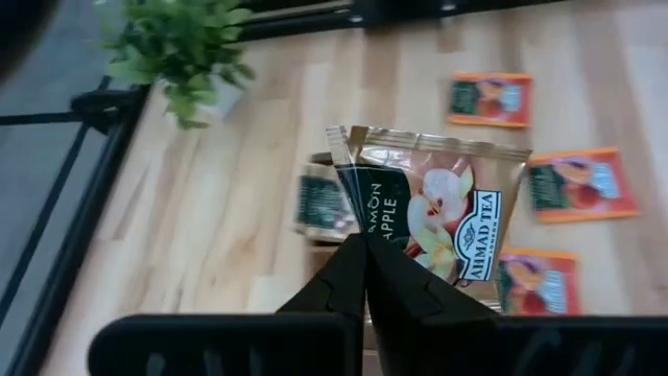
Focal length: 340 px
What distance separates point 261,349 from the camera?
Around 3.6 centimetres.
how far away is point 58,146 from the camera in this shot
Around 189.6 centimetres.
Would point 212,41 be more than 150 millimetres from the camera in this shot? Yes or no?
Yes.
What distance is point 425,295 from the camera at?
Around 6.6 centimetres.
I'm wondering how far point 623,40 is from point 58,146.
Around 242.8 centimetres.
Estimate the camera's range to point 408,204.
Around 12.0 centimetres.
